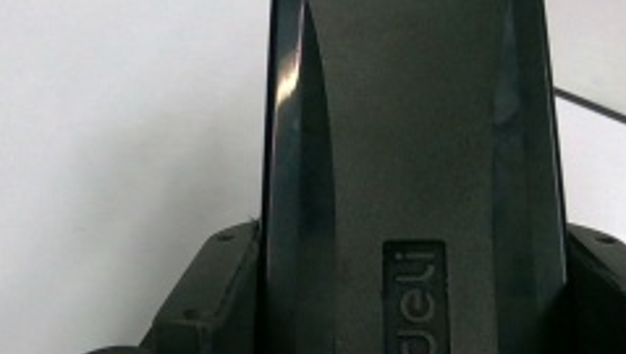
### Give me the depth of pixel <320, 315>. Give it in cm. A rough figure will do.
8 cm

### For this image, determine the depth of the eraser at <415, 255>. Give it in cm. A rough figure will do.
8 cm

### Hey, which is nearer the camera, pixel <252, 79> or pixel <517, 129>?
pixel <517, 129>

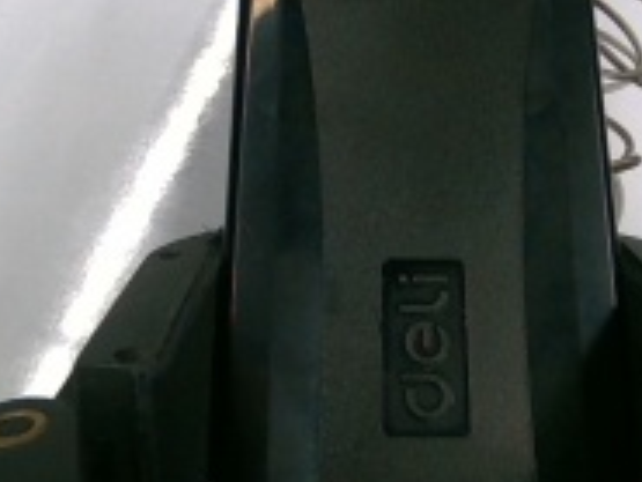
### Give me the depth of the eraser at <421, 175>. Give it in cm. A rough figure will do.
8 cm

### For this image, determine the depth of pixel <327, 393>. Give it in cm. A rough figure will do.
8 cm

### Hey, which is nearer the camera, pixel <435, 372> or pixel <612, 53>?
pixel <435, 372>

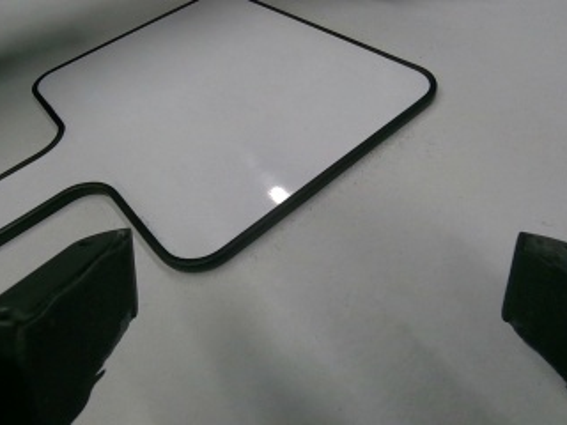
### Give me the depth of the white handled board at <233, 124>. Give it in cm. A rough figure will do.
19 cm

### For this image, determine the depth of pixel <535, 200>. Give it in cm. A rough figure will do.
15 cm

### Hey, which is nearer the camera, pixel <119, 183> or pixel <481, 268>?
pixel <481, 268>

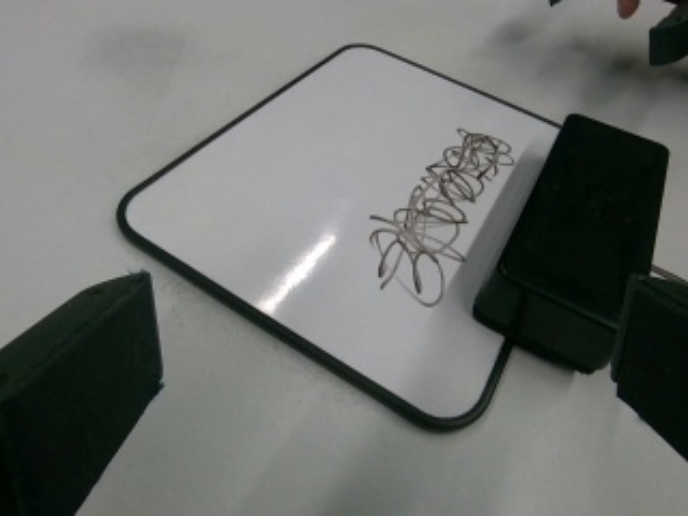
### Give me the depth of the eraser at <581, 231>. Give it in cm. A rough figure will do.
17 cm

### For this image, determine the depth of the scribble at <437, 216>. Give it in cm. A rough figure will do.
21 cm

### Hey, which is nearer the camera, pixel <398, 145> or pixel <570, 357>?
pixel <570, 357>

